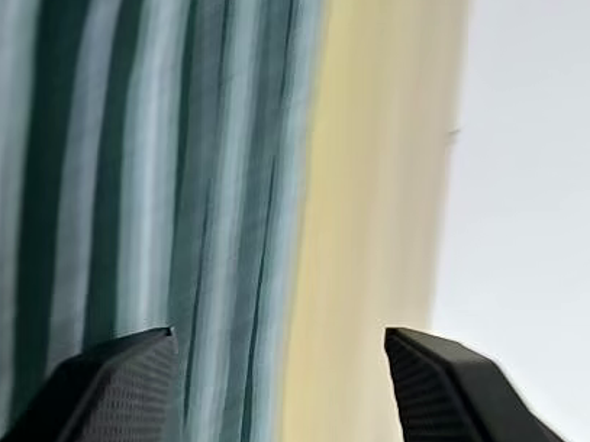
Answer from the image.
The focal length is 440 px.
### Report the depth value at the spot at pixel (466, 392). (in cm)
about 6.4 cm

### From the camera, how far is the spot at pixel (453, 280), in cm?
about 60.3 cm

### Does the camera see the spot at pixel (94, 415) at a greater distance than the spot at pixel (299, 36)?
nope

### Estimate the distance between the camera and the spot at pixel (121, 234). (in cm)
about 10.3 cm

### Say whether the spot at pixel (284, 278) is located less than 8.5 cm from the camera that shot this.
nope

